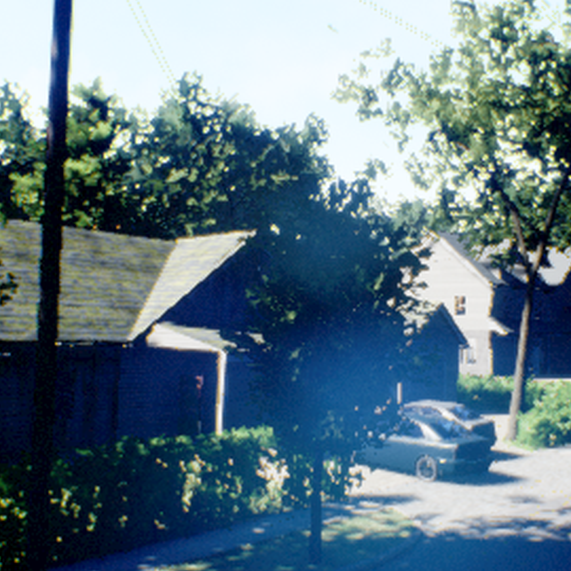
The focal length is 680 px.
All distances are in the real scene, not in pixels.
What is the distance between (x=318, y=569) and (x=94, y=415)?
44.4ft

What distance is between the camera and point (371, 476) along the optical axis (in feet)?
60.4

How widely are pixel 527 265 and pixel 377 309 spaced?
56.2ft

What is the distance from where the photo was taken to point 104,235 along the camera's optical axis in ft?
92.9

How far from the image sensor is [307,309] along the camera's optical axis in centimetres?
1136

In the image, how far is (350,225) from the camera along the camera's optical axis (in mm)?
11990

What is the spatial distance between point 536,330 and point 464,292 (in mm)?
6765

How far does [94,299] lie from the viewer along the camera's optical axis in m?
24.3

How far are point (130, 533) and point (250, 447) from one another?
2952 mm

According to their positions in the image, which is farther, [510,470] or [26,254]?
[26,254]

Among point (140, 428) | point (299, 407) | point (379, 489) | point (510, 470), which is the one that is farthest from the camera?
point (140, 428)

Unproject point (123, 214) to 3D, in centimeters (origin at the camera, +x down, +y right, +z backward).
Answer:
(-574, -1315, -5765)

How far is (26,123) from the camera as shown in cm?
7378

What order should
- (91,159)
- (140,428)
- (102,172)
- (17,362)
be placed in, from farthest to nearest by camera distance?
(102,172) → (91,159) → (140,428) → (17,362)

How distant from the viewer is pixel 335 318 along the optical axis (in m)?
10.6

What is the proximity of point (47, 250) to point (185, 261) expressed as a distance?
19.7 m

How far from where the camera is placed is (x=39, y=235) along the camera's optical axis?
2606 centimetres

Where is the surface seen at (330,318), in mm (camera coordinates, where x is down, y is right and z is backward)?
(509, 707, -10093)

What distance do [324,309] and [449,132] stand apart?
15481 millimetres

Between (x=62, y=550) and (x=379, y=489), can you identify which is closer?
(x=62, y=550)

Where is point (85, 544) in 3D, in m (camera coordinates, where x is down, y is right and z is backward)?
(4.21, -3.19, -11.18)

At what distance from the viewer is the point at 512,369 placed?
51.2 m
